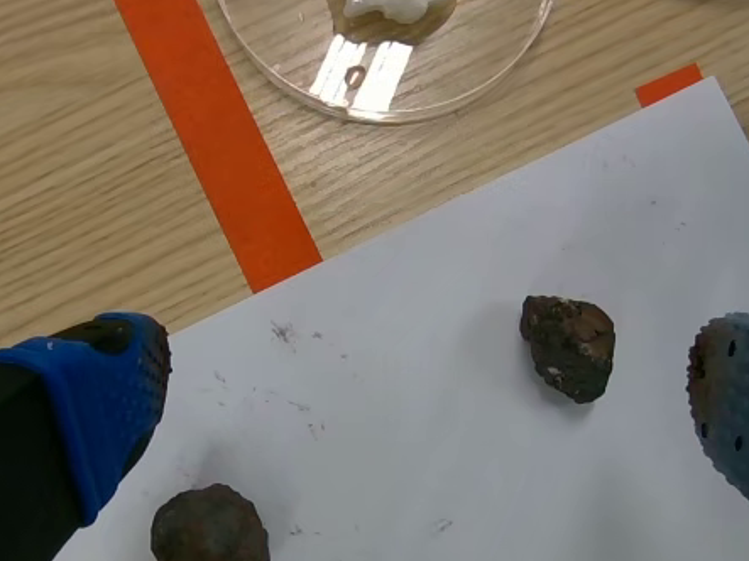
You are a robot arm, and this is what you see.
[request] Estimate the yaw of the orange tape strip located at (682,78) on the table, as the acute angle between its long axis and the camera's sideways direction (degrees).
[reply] Roughly 27 deg.
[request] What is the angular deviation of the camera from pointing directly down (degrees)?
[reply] Roughly 10 deg.
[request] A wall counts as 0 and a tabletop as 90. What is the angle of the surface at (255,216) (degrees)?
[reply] Roughly 90 deg.
